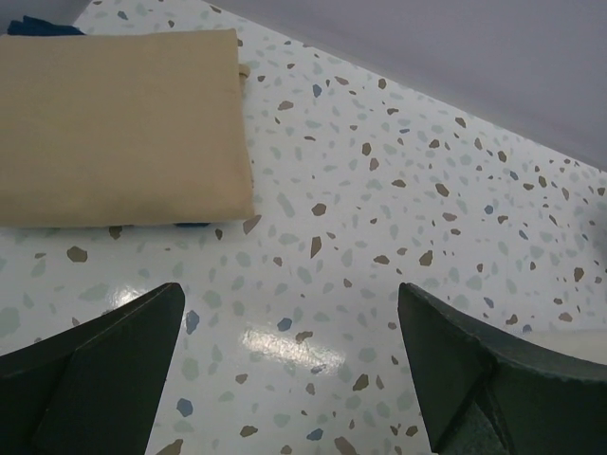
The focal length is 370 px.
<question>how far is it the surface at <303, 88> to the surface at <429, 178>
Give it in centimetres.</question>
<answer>20.3 centimetres</answer>
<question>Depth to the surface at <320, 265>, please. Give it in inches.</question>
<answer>15.7 inches</answer>
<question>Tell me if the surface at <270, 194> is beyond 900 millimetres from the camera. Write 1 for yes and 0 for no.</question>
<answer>0</answer>
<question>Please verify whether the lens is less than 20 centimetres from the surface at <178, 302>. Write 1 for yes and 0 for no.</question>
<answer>1</answer>
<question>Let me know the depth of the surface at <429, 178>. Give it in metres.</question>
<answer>0.483 metres</answer>
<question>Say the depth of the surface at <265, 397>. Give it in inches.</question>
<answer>13.3 inches</answer>
